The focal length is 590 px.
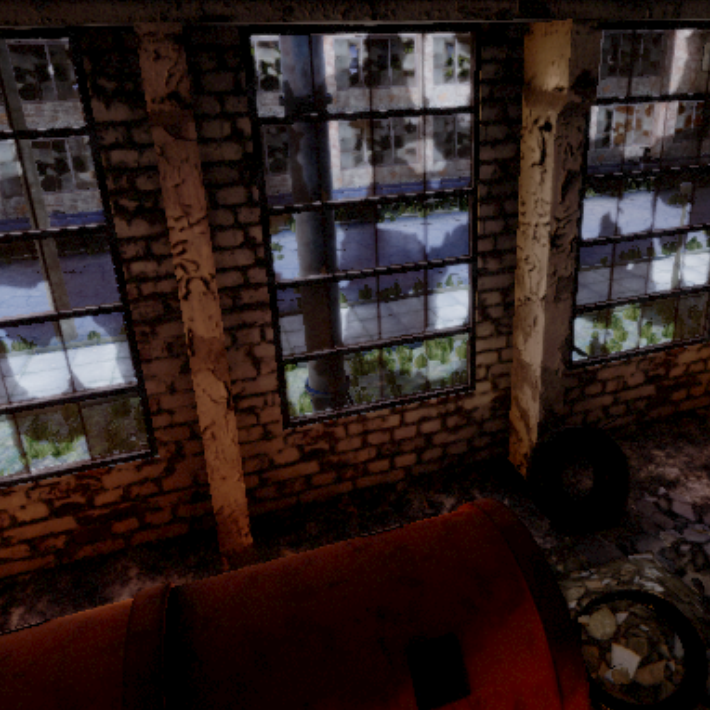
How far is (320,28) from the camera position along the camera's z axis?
20.8ft

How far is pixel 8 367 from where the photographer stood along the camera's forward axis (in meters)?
14.7

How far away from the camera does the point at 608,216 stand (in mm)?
24202

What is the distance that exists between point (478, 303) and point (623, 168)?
78.7ft

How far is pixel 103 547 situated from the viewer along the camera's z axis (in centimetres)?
854

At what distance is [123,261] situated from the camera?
6943 millimetres

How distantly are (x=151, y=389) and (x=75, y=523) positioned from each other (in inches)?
81.3

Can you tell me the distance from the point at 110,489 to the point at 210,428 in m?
1.92

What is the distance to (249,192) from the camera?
22.7ft

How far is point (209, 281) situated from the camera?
21.3 ft

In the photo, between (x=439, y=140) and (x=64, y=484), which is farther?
(x=439, y=140)

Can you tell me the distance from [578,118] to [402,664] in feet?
19.5

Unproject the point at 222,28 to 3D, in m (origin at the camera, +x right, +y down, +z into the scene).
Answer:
(-1.43, -3.53, 6.08)

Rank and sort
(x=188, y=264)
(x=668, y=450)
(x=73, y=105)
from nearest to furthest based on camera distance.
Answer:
1. (x=188, y=264)
2. (x=668, y=450)
3. (x=73, y=105)

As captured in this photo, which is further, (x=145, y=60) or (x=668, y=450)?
(x=668, y=450)

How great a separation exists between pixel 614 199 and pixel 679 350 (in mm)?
19764

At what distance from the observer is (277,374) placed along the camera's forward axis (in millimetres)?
8117

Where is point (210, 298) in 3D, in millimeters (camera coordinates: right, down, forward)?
(-1549, -659, 6566)

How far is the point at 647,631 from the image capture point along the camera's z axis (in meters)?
6.23

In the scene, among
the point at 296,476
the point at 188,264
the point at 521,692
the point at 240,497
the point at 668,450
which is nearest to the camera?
the point at 521,692

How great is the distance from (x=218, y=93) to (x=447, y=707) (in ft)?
19.9

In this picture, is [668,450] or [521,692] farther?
[668,450]

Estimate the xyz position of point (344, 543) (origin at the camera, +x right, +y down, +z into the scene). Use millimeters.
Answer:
(-71, 1645, 5671)
